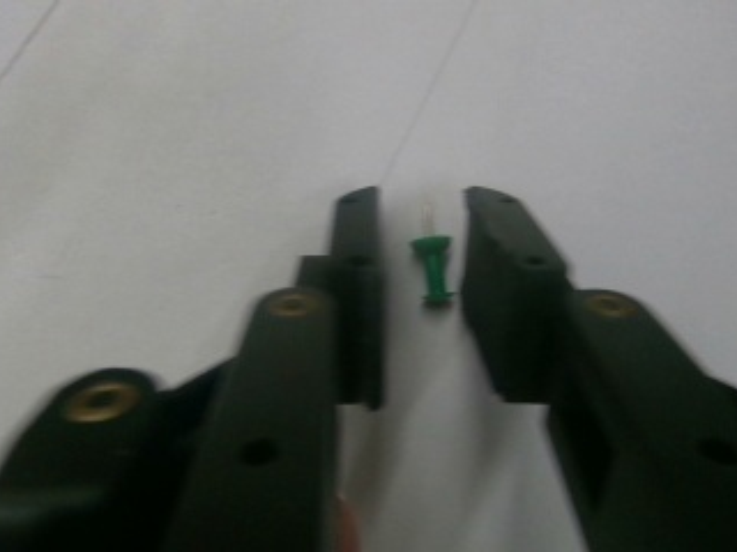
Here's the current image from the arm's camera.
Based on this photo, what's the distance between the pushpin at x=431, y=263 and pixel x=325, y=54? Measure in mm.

59

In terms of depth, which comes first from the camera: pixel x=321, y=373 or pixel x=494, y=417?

pixel x=321, y=373

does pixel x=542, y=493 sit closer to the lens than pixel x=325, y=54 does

Yes.

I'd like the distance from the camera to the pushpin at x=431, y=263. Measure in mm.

108

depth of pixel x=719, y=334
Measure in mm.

108

